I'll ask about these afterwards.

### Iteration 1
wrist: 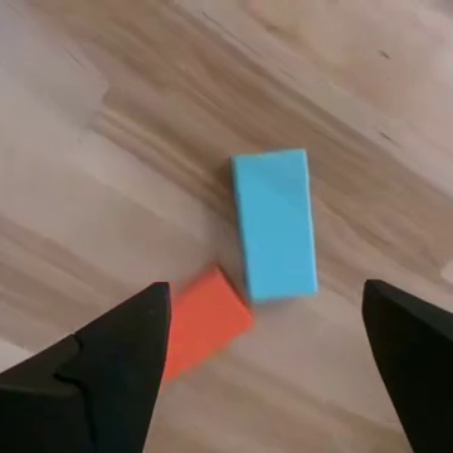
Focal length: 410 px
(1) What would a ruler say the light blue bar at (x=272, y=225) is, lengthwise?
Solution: ~6.1 cm

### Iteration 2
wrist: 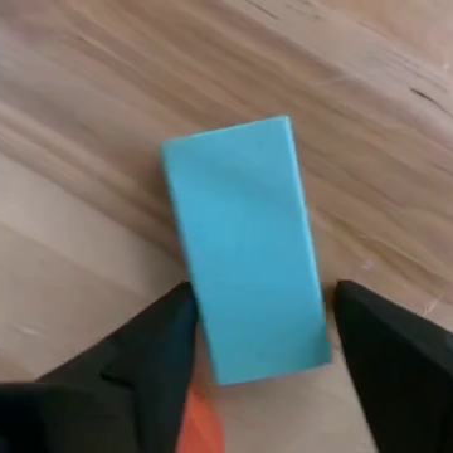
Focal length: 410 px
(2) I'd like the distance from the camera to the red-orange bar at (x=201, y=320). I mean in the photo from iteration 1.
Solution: ~17.6 cm
